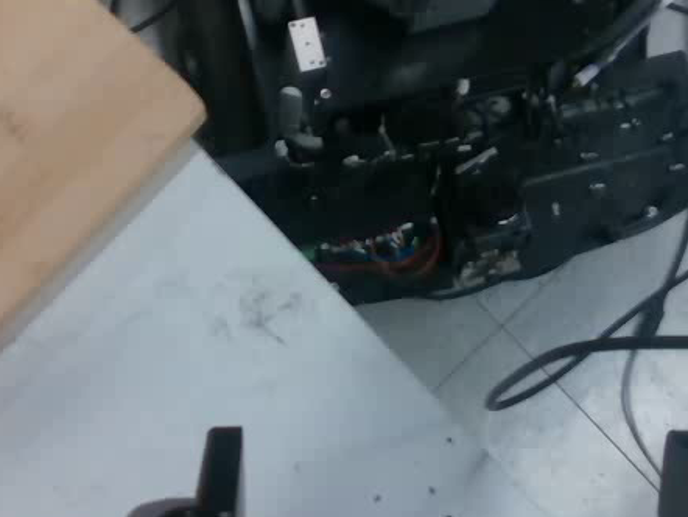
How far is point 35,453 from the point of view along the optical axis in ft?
1.33

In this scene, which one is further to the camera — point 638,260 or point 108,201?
point 638,260

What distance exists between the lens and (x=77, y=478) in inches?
16.01

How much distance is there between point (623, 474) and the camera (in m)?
1.32

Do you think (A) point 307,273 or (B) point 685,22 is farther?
(B) point 685,22

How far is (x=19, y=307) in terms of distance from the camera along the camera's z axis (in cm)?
39.7

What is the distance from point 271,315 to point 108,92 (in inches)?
4.80

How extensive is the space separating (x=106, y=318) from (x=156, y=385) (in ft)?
0.12

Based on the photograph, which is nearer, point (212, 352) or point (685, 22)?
point (212, 352)

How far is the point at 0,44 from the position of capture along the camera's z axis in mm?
406

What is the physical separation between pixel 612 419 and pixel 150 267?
1.05 meters

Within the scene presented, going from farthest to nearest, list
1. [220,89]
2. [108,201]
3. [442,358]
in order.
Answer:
[442,358], [220,89], [108,201]

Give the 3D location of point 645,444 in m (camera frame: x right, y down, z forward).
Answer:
(0.417, 0.259, 1.335)

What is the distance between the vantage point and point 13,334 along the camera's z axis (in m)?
0.40

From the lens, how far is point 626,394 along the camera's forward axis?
1341mm

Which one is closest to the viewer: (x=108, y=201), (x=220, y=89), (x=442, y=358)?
(x=108, y=201)

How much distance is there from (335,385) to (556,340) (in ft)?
3.14

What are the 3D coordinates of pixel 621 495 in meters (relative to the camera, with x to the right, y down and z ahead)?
(0.381, 0.327, 1.319)

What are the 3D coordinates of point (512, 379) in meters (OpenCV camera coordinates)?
(0.232, 0.167, 1.310)

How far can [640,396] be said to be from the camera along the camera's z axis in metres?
1.34

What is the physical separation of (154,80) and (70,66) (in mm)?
37

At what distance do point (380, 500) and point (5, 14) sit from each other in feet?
0.89

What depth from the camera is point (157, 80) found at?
0.41m
